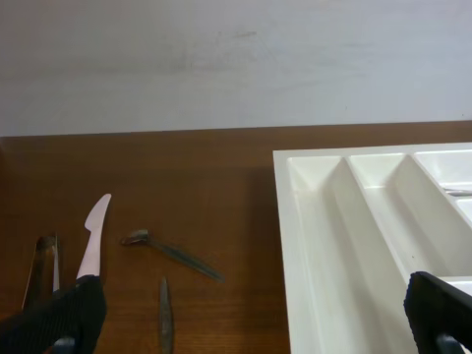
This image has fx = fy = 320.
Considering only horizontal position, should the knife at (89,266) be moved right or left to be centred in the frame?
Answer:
Right
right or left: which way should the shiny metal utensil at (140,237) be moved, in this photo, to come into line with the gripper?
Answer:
Right
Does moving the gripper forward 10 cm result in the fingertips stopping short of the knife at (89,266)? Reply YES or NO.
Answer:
YES
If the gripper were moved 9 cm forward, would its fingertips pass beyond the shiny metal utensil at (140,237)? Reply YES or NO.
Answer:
NO
